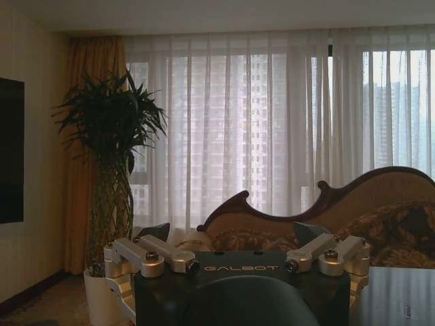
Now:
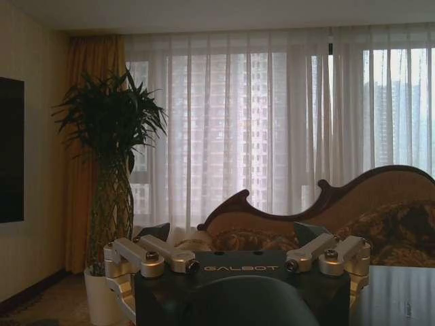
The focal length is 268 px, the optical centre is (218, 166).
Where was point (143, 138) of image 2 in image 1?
[143, 139]
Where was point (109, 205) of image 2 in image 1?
[109, 206]
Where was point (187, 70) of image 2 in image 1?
[187, 72]
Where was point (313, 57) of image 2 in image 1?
[313, 58]
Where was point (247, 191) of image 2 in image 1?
[246, 192]
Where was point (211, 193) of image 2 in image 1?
[210, 194]
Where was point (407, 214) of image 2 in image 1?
[407, 215]
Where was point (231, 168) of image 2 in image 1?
[231, 169]
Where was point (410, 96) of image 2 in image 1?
[409, 97]
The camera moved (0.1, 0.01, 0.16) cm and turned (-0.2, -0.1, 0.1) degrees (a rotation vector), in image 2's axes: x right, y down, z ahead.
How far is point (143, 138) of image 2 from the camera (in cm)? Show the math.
In image 1: (143, 139)
Lens distortion: small
With the camera's turn undone = (143, 139) rotated by (0.2, 0.1, -0.1) degrees = (143, 138)
Disparity in x = 143 - 143 = 0 px, too small to triangulate
Depth by eye ≈ 197.6 cm
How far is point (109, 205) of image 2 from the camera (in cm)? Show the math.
In image 1: (109, 206)
Lens distortion: small
With the camera's turn undone = (109, 206) rotated by (0.2, 0.1, -0.1) degrees = (110, 205)
Disparity in x = 110 - 109 = 1 px, too small to triangulate
Depth by eye ≈ 187.0 cm
